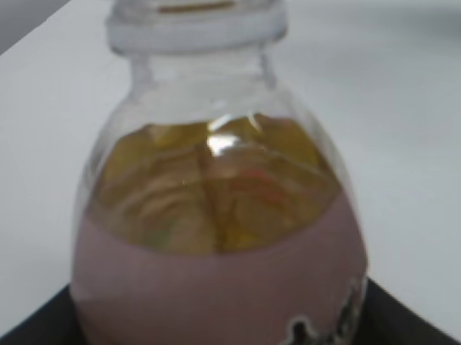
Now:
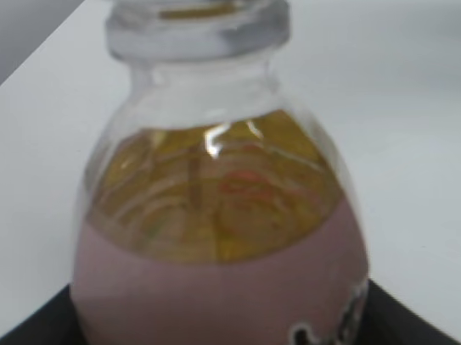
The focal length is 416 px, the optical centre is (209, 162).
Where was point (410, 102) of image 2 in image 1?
[373, 120]
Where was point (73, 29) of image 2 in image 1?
[53, 27]
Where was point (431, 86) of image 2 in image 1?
[394, 107]
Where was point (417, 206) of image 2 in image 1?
[372, 218]
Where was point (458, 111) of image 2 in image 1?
[417, 131]
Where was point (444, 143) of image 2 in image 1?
[402, 160]
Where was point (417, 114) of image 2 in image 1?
[379, 131]
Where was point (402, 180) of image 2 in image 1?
[360, 192]
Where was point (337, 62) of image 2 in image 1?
[308, 78]
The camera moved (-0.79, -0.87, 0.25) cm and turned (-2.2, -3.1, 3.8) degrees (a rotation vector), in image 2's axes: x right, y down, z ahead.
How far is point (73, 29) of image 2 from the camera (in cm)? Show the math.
In image 1: (53, 27)
Lens distortion: small
With the camera's turn undone = (53, 27) rotated by (2.2, 3.1, -3.8) degrees = (67, 22)
Disparity in y = 22 - 29 = -7 px, too small to triangulate
Estimated depth ≈ 53.2 cm
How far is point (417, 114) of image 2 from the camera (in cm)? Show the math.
In image 1: (379, 131)
Lens distortion: small
With the camera's turn undone = (379, 131) rotated by (2.2, 3.1, -3.8) degrees = (404, 102)
Disparity in x = 404 - 417 = -13 px
Pixels from centre = 404 - 209 = 195 px
Depth = (focal length · move right - pixels from centre · move ahead) / disparity = (416 · (-0.79) - 195 · 0.25) / (-13) = (-328.64 - 48.75) / (-13) = -377.39 / (-13) = 29.0 cm
